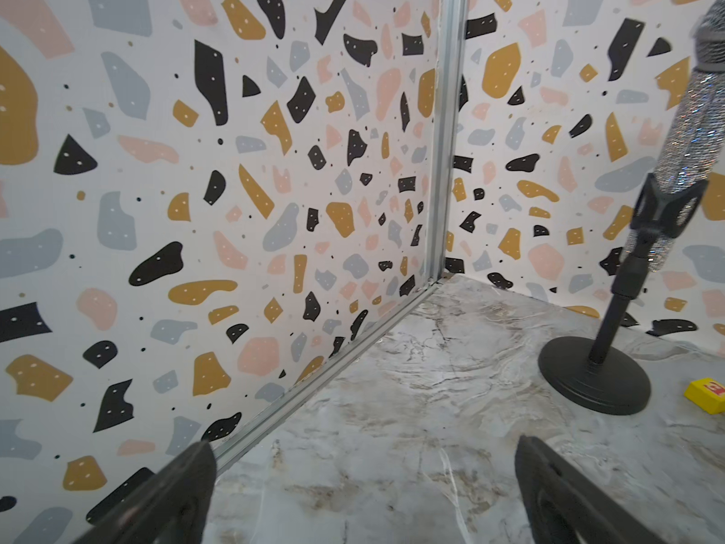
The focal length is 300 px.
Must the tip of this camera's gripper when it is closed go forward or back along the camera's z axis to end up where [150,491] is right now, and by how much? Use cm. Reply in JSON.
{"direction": "back", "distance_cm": 1.9}

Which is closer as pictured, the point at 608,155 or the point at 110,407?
the point at 110,407

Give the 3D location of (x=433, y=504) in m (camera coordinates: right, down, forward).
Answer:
(0.062, 0.188, 0.253)

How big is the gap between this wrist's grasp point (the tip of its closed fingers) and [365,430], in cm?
24.9

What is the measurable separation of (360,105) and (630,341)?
487 mm

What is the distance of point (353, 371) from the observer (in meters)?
0.394

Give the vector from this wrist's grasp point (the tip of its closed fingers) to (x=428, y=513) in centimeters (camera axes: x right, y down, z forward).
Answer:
(5.5, 13.6, 15.5)

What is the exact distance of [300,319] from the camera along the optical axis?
0.422 metres

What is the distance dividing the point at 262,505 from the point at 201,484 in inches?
8.67

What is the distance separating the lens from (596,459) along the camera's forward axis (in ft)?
0.914

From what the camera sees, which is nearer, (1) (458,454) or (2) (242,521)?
(2) (242,521)

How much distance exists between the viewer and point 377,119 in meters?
0.447

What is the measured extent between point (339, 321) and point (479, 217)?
324 mm

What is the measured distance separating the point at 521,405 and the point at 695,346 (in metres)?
0.319

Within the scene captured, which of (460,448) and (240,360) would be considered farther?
(240,360)

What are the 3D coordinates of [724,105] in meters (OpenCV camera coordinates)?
(0.280, -0.120, 0.238)

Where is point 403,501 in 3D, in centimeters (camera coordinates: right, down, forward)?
(3.6, 18.8, 25.6)

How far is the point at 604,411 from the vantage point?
12.59 inches

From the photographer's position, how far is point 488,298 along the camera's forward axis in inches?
20.82

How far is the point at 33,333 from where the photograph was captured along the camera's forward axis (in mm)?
226

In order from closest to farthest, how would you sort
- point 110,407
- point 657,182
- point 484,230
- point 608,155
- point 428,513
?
point 428,513 < point 110,407 < point 657,182 < point 608,155 < point 484,230

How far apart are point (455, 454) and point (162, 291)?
31.7 centimetres

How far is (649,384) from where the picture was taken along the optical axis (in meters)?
0.340

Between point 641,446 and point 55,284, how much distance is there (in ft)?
1.745

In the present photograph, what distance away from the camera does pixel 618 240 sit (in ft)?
1.482

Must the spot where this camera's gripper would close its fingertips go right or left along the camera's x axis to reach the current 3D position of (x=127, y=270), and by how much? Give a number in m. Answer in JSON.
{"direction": "left", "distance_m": 0.201}

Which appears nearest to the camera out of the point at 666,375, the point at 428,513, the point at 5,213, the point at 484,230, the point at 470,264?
the point at 5,213
